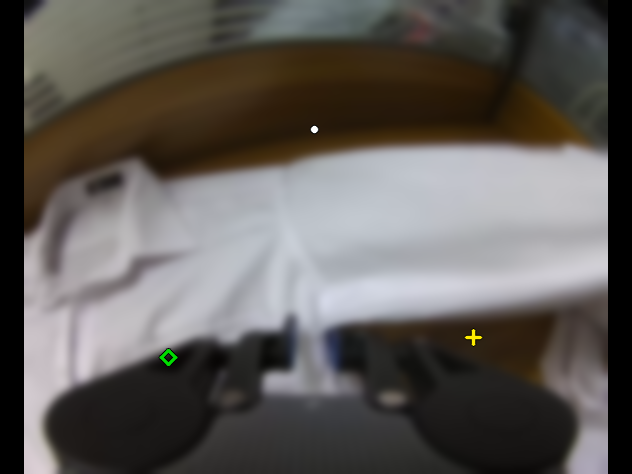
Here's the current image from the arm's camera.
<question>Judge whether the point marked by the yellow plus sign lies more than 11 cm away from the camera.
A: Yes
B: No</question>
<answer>A</answer>
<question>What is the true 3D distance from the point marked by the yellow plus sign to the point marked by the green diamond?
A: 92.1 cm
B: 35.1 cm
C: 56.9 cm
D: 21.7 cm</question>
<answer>D</answer>
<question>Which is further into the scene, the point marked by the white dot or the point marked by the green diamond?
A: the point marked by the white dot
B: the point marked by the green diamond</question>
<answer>A</answer>
